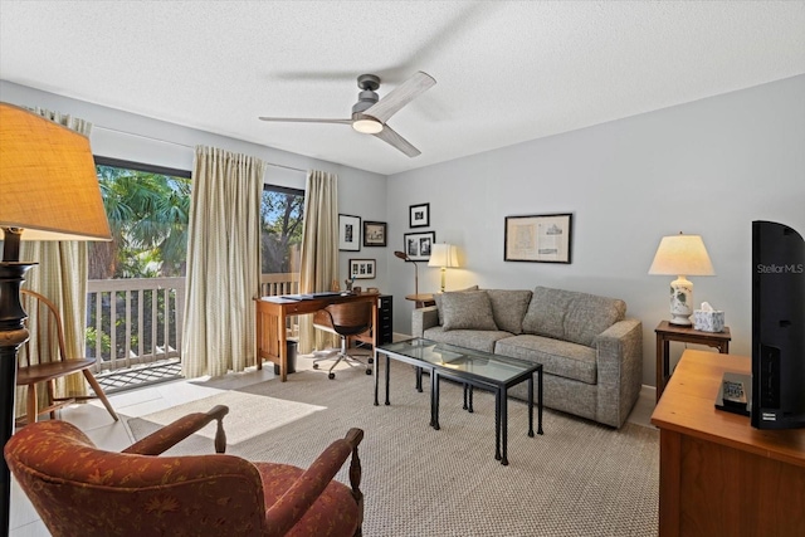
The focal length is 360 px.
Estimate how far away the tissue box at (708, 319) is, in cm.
252.7
